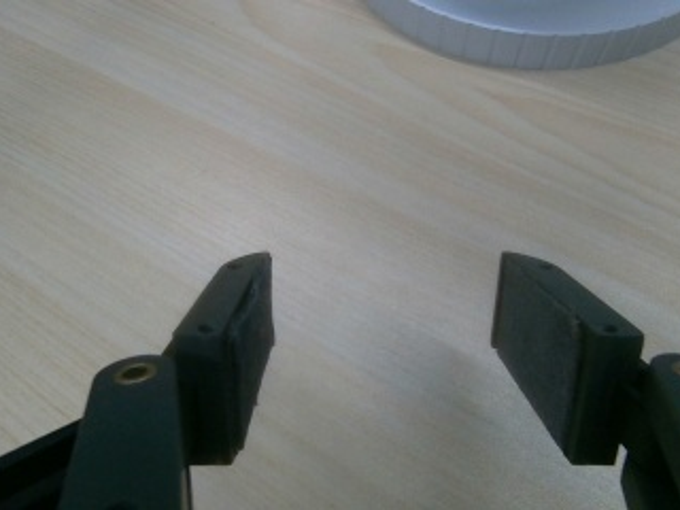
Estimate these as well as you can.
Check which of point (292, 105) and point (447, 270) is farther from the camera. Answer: point (292, 105)
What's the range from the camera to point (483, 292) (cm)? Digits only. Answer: 14.1
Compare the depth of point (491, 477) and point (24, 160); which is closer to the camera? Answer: point (491, 477)
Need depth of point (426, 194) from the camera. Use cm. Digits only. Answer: 15.7
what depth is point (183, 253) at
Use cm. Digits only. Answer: 15.4
